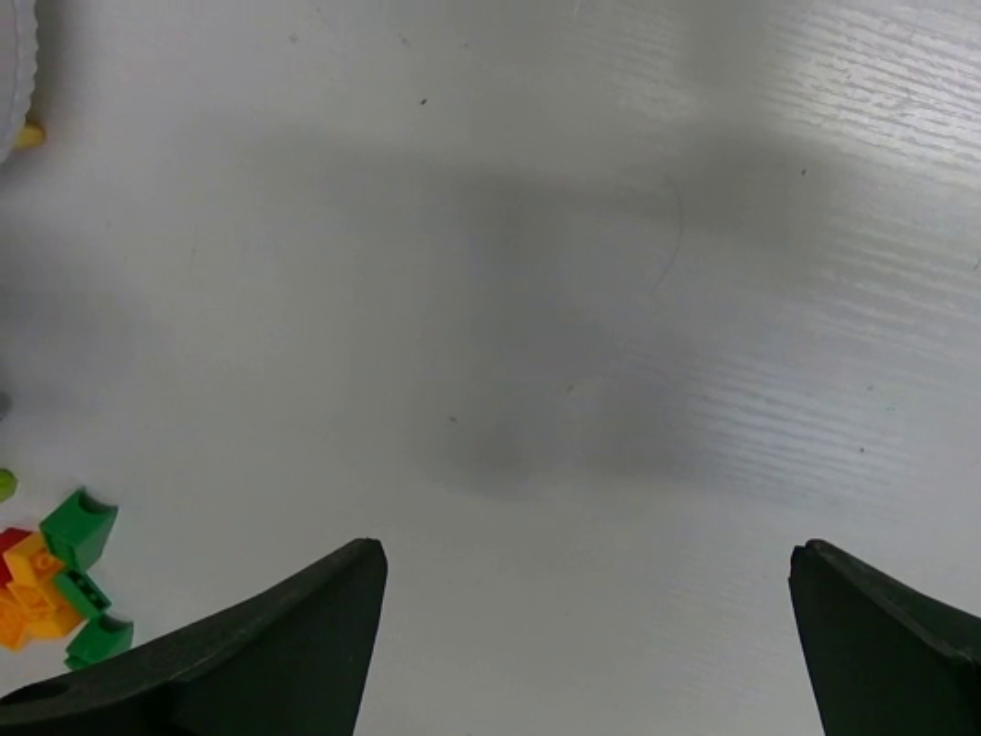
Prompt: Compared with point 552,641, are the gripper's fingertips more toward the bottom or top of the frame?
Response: top

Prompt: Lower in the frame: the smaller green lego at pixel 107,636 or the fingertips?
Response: the smaller green lego at pixel 107,636

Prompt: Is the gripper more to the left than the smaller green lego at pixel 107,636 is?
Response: nope

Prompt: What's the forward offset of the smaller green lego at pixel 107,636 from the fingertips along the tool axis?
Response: 6.0 cm

